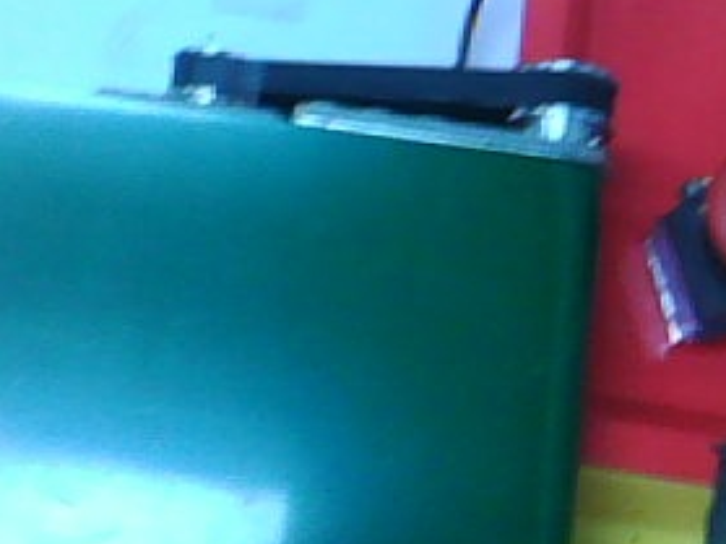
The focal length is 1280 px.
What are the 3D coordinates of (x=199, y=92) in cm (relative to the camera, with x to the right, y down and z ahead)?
(-4.3, -4.7, 33.3)

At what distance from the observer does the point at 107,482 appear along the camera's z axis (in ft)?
0.973

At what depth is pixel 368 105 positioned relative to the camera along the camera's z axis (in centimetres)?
33.0

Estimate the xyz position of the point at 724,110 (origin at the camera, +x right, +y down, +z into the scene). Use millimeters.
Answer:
(110, -50, 395)

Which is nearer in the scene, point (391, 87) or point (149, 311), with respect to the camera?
point (149, 311)

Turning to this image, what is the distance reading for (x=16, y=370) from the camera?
30.1 centimetres

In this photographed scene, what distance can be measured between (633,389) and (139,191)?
154 mm

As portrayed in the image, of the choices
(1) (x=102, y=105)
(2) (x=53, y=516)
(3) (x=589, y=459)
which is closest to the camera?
(2) (x=53, y=516)

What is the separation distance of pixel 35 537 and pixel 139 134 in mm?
99

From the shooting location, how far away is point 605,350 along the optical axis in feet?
1.227

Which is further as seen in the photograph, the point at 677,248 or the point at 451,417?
the point at 677,248

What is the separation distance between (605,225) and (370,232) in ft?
0.330

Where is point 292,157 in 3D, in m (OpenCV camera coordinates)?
(-0.017, -0.028, 0.314)

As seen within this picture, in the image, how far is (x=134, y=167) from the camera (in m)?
0.312

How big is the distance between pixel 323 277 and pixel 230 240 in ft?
0.080

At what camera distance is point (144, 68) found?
0.390 meters

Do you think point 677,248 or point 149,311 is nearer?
point 149,311

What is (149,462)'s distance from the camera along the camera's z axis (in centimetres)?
29.8

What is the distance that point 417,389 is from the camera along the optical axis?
303 mm

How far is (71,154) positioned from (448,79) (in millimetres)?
97

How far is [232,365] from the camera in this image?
303mm

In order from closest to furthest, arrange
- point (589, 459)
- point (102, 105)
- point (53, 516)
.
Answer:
point (53, 516), point (102, 105), point (589, 459)

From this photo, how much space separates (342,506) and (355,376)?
30mm
